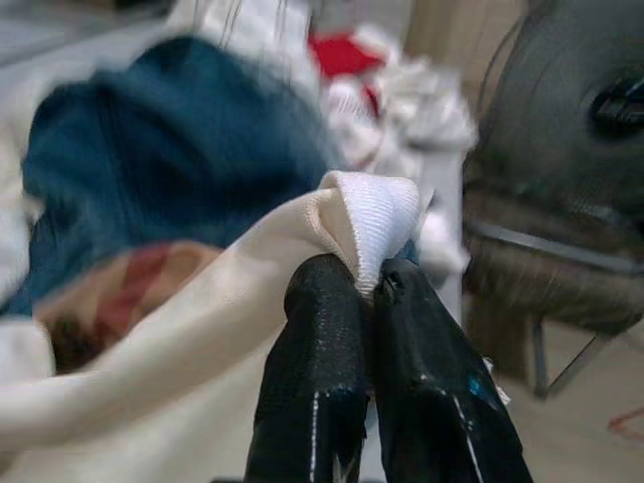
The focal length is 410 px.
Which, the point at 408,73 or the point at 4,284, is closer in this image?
the point at 4,284

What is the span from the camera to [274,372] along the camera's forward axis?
0.212 feet

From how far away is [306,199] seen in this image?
9.6 centimetres

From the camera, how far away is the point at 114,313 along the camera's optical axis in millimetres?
194

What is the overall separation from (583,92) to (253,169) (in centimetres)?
75.5

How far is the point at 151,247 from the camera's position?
24.2 centimetres

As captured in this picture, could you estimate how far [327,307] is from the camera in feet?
0.23

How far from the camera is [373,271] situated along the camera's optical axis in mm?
83

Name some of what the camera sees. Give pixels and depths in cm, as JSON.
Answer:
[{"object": "cream garment", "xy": [367, 216], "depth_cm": 8.7}]

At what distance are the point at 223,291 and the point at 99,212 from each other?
0.17m

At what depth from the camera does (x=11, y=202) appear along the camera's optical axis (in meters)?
0.26

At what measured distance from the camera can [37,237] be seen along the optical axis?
245 mm

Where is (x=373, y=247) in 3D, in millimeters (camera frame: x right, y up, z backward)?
(10, 0, -84)

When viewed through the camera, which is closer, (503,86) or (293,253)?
(293,253)

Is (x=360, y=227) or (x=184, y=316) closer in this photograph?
(x=360, y=227)

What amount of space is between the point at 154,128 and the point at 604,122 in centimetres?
84.4

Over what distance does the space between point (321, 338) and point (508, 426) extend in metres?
0.03

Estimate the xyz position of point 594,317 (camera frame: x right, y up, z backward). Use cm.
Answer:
(62.3, -16.6, -95.4)
